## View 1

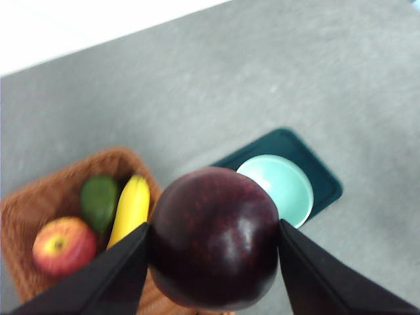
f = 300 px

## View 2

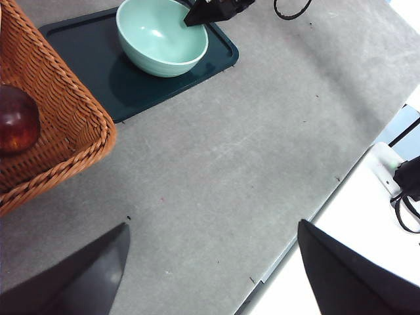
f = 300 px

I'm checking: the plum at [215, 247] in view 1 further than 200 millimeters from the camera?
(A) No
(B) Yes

(A) No

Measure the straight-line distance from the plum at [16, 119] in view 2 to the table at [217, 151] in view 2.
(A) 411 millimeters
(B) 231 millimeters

(B) 231 millimeters

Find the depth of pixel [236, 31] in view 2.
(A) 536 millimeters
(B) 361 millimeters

(A) 536 millimeters

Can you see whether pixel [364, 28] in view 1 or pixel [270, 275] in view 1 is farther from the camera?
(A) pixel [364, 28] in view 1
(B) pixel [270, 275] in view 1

(A) pixel [364, 28] in view 1

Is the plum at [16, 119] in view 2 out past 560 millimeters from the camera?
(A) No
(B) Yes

(A) No

